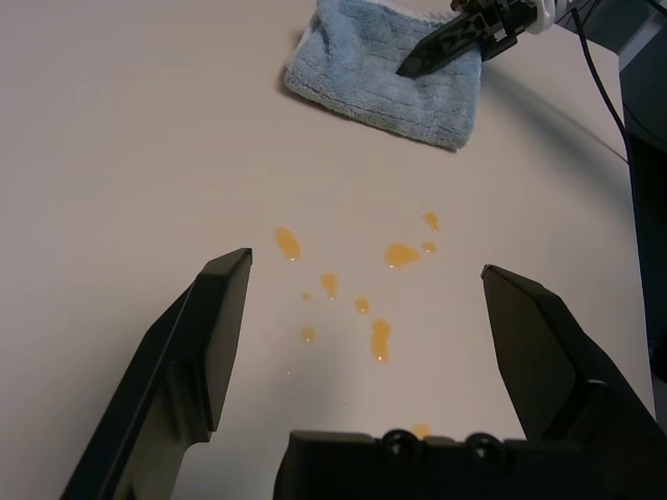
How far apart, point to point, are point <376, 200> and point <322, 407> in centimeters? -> 14.6 centimetres
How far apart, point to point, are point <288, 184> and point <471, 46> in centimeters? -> 20.5 centimetres
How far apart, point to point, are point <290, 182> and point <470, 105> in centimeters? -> 17.2 centimetres
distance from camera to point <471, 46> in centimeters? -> 34.3 centimetres
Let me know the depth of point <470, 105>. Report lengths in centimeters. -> 33.9 centimetres
